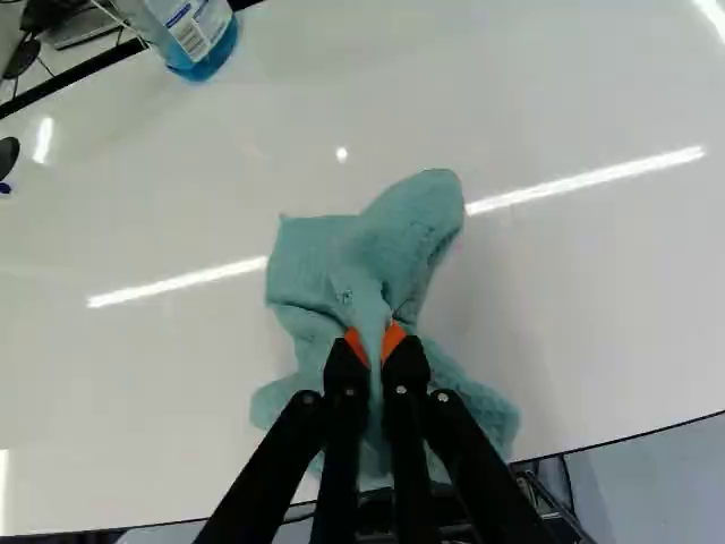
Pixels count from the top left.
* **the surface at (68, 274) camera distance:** 11.8 inches
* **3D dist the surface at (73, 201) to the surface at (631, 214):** 24.0 inches
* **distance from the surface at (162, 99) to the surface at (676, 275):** 23.4 inches
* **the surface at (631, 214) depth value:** 9.1 inches
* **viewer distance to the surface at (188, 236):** 11.5 inches
